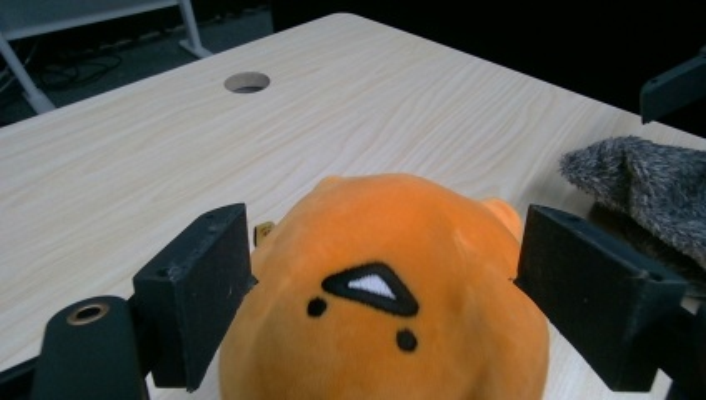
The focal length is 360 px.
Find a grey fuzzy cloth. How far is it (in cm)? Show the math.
Pixel: (643, 177)
Edges: (632, 218), (683, 148)
Span in the image = sqrt((683 - 632)**2 + (218 - 148)**2) = 87 px
Real span ~ 4.8 cm
Distance = focal length * real span / span in the image = 360 * 4.8 / 87 = 19.9 cm
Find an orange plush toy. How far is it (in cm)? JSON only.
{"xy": [385, 314], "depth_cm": 10.5}
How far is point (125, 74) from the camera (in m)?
1.754
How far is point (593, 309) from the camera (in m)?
0.074
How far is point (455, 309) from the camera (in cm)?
11.1
